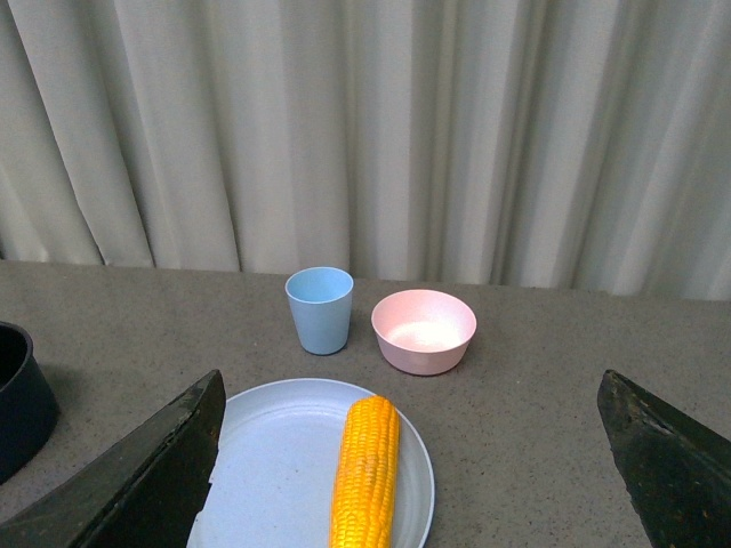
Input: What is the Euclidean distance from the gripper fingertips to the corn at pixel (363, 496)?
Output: Looks like 26.3 cm.
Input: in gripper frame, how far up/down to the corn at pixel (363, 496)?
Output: It's 23.0 cm down.
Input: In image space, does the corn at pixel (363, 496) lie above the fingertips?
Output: No.
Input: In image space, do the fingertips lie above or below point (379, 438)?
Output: In the picture, the fingertips are above point (379, 438).
